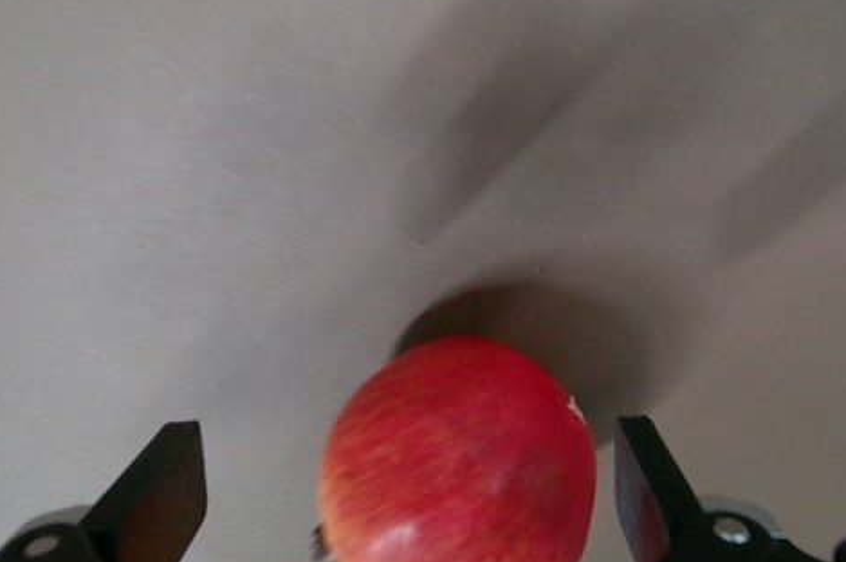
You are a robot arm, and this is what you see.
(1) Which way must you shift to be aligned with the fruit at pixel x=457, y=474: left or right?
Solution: right
